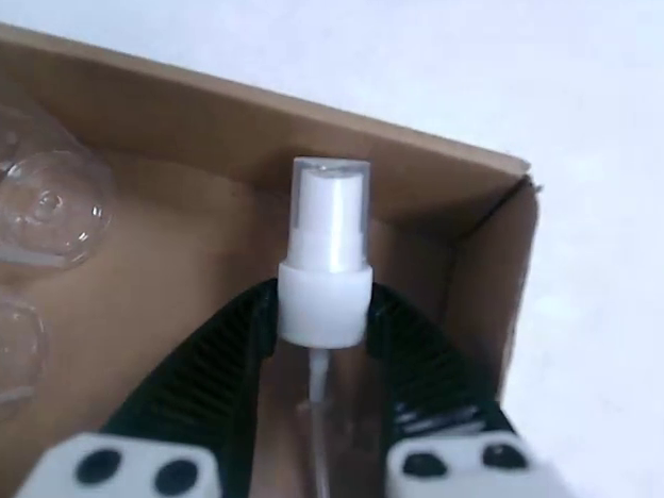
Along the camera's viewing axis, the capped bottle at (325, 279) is 11.8 cm out.
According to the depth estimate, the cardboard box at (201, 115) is 12.4 cm from the camera.
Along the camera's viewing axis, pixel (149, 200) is 16.4 cm out.
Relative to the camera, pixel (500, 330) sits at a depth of 10.4 cm.
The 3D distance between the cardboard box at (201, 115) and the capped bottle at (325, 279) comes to 5.3 cm.
